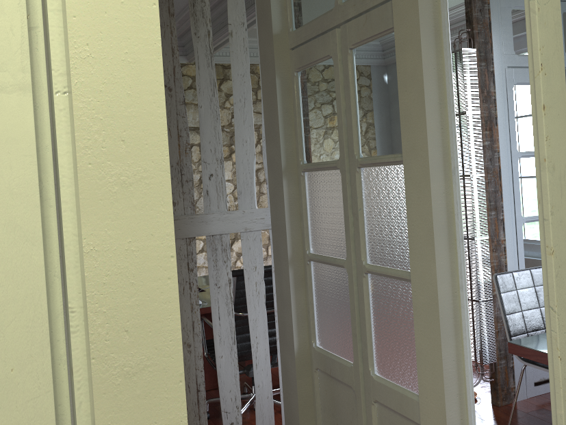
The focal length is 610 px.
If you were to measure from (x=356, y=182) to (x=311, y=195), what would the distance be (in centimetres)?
44

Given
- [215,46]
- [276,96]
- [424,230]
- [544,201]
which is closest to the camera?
[544,201]

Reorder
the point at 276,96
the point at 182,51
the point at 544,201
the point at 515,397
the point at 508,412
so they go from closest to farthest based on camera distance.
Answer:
the point at 544,201, the point at 276,96, the point at 515,397, the point at 508,412, the point at 182,51

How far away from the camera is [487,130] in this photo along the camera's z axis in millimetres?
3900

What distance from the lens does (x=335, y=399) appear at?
113 inches

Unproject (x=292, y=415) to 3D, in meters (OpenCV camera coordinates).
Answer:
(0.05, 1.00, 3.08)

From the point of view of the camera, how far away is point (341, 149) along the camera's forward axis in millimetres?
2574

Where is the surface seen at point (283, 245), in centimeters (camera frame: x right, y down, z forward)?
(0, 16, 300)

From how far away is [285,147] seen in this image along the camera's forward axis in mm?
2938

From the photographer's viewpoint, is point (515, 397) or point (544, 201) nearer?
point (544, 201)

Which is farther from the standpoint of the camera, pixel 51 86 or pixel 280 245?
pixel 280 245

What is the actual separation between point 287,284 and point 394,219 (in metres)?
0.87

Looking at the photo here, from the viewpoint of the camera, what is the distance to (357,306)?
8.51 feet

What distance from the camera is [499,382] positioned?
3.98m

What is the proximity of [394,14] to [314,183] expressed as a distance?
1010mm

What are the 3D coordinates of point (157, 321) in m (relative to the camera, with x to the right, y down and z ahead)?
(-0.14, 0.12, 0.67)

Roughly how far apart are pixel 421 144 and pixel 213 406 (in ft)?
9.70

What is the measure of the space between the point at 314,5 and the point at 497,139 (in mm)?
1811

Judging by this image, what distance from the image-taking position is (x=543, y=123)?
1025mm

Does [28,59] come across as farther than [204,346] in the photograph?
No

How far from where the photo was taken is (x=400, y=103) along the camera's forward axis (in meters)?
2.03

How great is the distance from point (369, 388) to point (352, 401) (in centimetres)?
20

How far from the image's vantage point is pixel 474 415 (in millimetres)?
2024
